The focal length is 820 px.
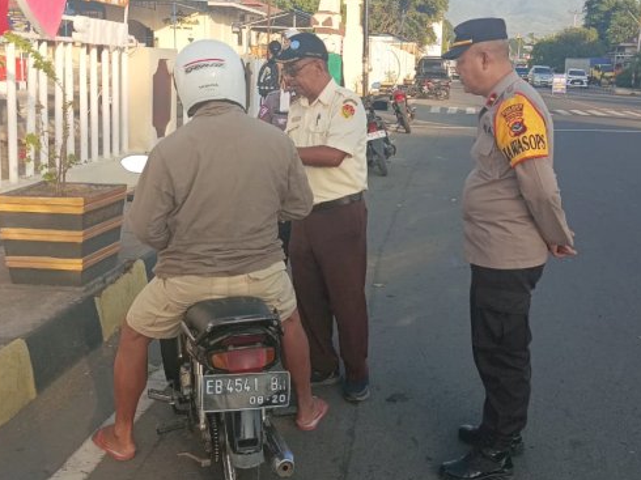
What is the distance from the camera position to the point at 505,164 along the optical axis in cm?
312

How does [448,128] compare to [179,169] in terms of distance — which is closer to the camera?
[179,169]

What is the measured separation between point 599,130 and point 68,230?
1867cm

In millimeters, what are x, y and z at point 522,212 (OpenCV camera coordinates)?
(789, -107, 3137)

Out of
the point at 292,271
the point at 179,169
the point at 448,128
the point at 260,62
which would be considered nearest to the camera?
the point at 179,169

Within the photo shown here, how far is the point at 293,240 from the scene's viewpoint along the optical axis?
160 inches

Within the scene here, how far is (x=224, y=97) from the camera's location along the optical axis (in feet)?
9.82

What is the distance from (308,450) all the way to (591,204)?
709 centimetres

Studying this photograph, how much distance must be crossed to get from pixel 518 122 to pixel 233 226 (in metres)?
1.12

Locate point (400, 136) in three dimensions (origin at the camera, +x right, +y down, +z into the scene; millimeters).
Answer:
(1818, -2335, 18272)

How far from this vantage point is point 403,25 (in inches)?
2705

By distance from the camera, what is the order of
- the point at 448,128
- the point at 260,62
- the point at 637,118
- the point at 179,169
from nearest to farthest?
the point at 179,169
the point at 260,62
the point at 448,128
the point at 637,118

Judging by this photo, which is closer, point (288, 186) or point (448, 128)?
point (288, 186)

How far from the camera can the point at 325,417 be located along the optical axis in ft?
12.8

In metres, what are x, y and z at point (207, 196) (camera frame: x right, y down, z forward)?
(-0.40, -0.16, 2.94)

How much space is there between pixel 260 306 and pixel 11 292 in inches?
105

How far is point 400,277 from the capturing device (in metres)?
6.44

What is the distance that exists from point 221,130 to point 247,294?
2.06 feet

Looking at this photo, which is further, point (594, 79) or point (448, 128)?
point (594, 79)

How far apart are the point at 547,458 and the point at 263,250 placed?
1531mm

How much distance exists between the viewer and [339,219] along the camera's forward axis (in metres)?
3.95

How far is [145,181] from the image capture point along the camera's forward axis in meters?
2.94

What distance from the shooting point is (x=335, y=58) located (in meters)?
13.9
